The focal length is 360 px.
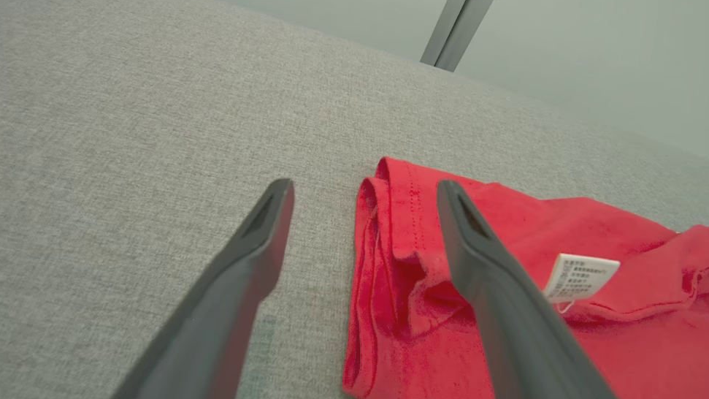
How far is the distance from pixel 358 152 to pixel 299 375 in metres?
0.14

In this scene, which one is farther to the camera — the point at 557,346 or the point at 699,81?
the point at 699,81

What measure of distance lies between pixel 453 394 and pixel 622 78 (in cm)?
81.6

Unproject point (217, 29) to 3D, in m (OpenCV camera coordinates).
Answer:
(-0.118, -0.147, 0.292)

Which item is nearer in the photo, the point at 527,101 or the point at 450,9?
the point at 527,101

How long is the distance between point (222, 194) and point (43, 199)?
0.08 m

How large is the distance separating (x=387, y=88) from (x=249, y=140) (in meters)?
0.14

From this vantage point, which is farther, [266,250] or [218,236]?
[218,236]

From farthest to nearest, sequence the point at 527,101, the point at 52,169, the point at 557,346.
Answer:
the point at 527,101 > the point at 52,169 > the point at 557,346

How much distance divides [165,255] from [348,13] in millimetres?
581

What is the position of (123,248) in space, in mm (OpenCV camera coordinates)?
(-98, 21, 151)

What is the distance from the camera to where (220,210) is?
6.92 inches

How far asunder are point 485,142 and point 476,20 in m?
0.45

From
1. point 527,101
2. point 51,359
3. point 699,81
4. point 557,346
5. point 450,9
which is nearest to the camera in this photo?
point 557,346

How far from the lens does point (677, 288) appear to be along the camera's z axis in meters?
0.21

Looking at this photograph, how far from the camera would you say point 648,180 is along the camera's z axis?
1.095 ft

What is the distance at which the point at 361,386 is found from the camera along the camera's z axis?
0.14 meters

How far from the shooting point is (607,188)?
294 mm

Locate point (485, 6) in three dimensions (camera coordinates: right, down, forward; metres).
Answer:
(0.235, -0.346, 0.599)

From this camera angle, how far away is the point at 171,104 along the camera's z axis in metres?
0.21

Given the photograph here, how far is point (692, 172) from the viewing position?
1.309 ft

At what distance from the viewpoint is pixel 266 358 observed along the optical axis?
143mm

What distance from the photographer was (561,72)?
68.6 cm
